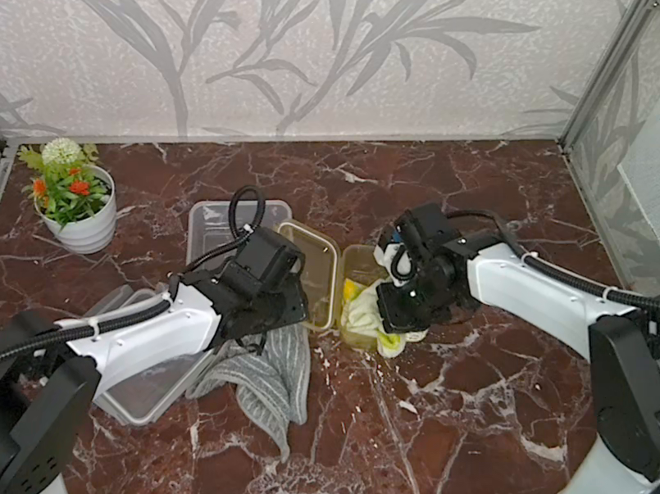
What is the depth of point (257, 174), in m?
1.176
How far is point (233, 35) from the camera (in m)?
1.090
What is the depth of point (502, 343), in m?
0.944
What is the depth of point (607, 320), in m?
0.506
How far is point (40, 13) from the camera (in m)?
1.042
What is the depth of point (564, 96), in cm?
119.1
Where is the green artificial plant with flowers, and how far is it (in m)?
(67, 182), 0.945 m
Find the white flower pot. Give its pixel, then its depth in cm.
(94, 233), 101.4 cm
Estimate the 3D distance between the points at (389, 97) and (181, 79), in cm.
41.3
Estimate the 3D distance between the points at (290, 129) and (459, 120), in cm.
35.1
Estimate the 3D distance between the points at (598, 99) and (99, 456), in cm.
107.6
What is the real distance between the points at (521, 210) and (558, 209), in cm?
7.1
